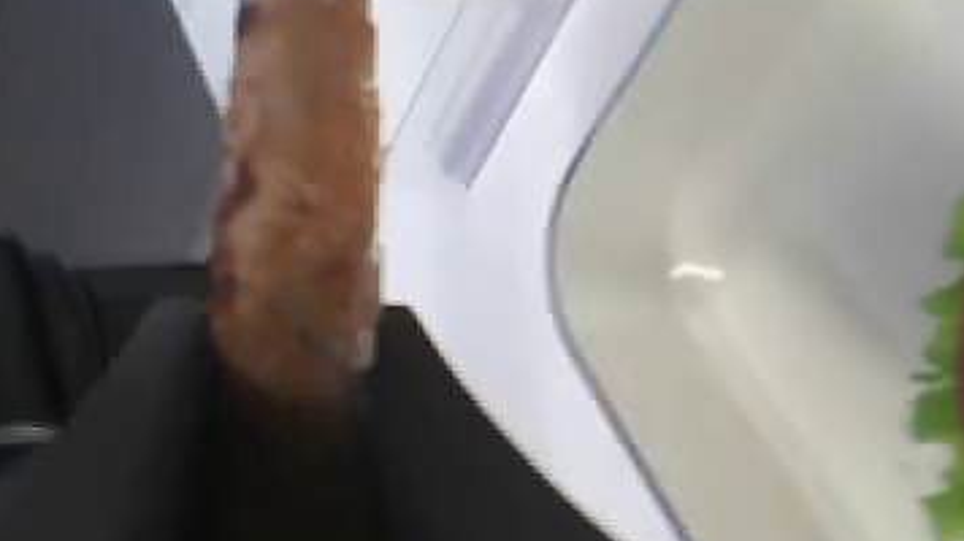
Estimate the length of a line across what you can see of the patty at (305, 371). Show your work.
Physical size ~ 1.1 cm
Endpoints: (223, 368), (364, 374)
Apparent size = sqrt((364 - 223)**2 + (374 - 368)**2) = 141 px
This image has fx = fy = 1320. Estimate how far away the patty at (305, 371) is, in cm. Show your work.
Depth = focal length * physical size / apparent size = 1320 * 1.1 / 141 = 10.3 cm
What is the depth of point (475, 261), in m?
0.366
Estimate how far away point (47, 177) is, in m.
0.741
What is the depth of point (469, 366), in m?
0.365
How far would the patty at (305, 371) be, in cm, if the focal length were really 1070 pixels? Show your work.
Depth = focal length * physical size / apparent size = 1070 * 1.1 / 141 = 8.3 cm
